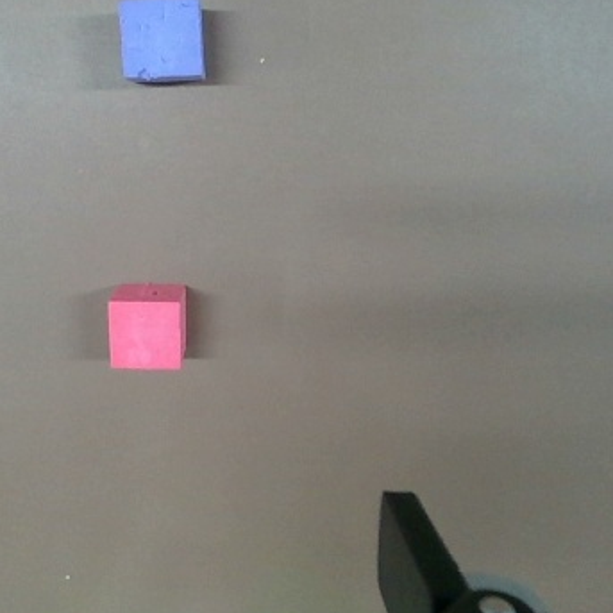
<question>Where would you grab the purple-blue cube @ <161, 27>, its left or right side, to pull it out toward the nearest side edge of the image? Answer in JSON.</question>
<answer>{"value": "left"}</answer>
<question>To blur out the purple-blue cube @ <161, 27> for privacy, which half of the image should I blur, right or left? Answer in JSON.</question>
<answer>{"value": "left"}</answer>
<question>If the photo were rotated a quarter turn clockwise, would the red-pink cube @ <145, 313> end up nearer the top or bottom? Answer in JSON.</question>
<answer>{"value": "top"}</answer>
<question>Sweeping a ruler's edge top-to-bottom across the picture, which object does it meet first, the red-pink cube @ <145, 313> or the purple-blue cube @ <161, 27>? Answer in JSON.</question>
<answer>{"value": "the purple-blue cube"}</answer>
